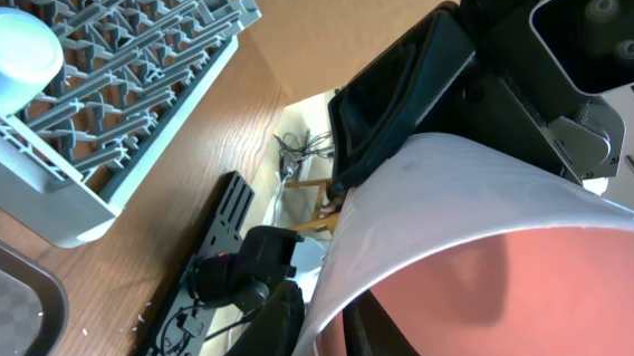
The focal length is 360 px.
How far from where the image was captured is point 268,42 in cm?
82.7

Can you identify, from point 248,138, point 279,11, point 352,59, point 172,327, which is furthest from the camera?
point 352,59

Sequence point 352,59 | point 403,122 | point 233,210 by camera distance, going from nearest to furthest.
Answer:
point 403,122 < point 233,210 < point 352,59

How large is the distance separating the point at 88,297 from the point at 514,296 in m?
0.403

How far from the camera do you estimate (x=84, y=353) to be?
0.360m

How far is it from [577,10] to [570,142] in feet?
0.358

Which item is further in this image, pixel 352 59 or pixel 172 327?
pixel 352 59

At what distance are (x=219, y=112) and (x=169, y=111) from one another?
5.72 inches

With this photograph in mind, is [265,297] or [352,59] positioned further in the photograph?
[352,59]

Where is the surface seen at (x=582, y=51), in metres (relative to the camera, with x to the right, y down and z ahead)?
(0.095, -0.045, 0.127)

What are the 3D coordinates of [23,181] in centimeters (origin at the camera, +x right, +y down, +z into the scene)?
(-24.1, 0.3, 29.7)

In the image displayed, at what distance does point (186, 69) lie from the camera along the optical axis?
454 millimetres

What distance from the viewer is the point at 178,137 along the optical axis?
21.41 inches

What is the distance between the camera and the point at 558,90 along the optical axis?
0.456ft

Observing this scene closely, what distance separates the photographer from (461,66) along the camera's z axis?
125mm

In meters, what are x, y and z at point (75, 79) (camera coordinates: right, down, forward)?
(-0.278, -0.113, 0.413)

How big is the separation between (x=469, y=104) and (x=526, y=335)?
0.089 meters

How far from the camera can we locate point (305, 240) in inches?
16.94

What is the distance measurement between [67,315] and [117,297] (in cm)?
6.6

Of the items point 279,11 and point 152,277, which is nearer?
point 152,277

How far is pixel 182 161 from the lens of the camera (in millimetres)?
540

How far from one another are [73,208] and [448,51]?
32.7 centimetres

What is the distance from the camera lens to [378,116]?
146 millimetres
